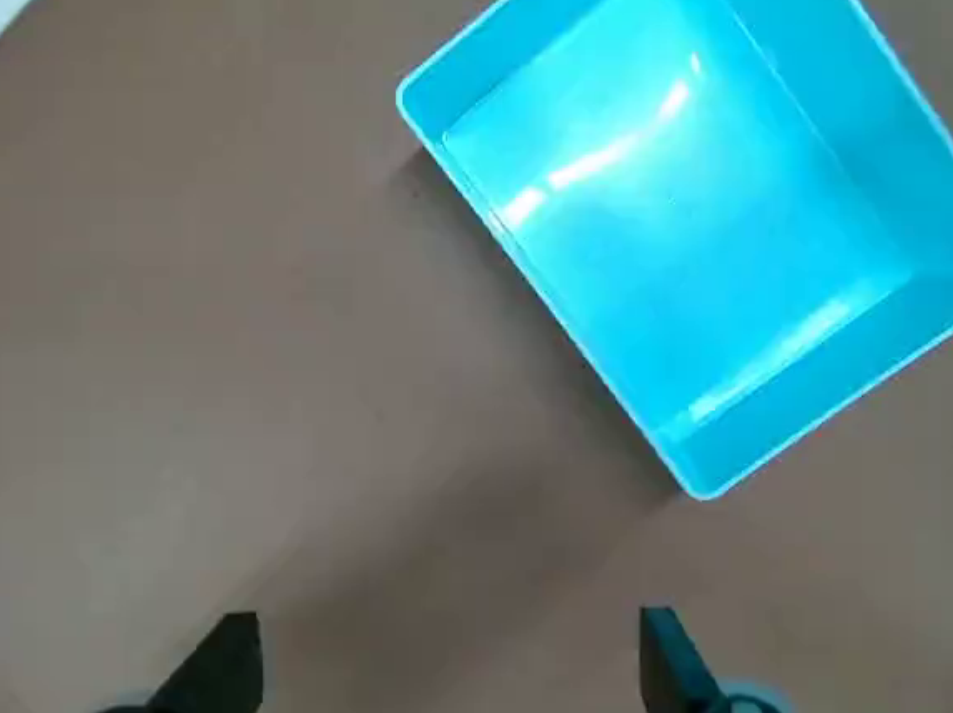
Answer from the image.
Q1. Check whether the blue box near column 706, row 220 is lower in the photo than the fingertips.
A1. no

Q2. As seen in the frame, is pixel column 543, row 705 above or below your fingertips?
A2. below

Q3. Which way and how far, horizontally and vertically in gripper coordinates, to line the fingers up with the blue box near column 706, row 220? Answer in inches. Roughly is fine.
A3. right: 7 inches, up: 6 inches

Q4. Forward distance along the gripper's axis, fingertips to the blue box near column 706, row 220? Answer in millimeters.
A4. 343 millimeters

